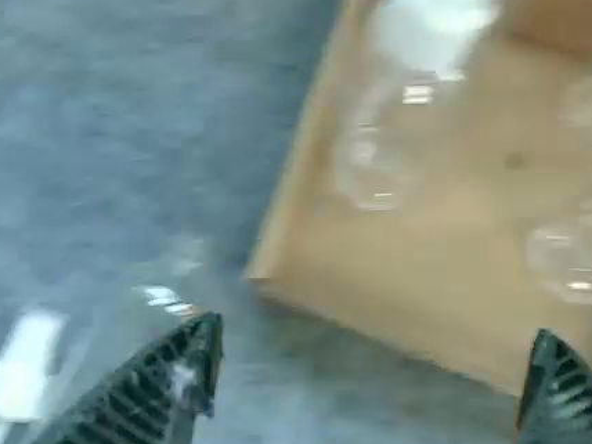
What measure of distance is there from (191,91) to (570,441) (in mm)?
220

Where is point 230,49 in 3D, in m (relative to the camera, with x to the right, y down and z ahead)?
(-0.029, -0.077, 0.278)

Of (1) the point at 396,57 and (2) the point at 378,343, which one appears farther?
(2) the point at 378,343

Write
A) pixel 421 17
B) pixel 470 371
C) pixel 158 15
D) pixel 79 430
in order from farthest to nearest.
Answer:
pixel 158 15
pixel 470 371
pixel 421 17
pixel 79 430

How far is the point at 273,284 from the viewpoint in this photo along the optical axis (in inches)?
8.84

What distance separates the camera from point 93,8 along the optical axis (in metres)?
0.283

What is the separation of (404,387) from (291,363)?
4.5cm

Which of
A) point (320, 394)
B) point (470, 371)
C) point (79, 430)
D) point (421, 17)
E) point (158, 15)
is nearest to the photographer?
point (79, 430)

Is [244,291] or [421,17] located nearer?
[421,17]

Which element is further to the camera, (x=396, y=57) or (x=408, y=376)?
(x=408, y=376)

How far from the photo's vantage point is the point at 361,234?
25.7 centimetres

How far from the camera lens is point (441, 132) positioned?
0.872 ft

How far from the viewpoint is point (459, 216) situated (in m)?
0.258

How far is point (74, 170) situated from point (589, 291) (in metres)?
0.218

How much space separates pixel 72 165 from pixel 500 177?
18.1 centimetres

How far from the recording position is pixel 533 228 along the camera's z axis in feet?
0.840

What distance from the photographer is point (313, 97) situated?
0.232 metres

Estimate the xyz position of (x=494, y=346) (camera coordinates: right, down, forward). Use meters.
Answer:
(0.078, 0.049, 0.246)

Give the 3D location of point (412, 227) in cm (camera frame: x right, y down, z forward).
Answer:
(4.8, 0.2, 25.7)

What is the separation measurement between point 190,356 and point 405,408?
6.19 inches

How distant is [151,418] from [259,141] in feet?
0.609

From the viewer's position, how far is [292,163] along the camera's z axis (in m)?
0.226

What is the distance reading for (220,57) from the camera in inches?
10.90
